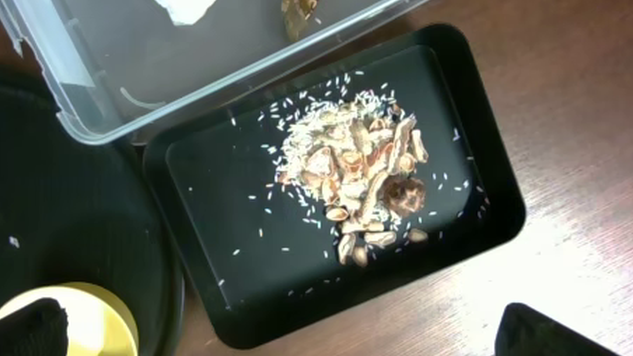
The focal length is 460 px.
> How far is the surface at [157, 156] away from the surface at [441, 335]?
29.9 centimeters
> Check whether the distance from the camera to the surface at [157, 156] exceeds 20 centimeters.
Yep
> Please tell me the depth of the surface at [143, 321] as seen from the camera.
38.8 centimeters
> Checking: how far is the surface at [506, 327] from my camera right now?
9.8 centimeters
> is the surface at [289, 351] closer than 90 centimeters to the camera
Yep
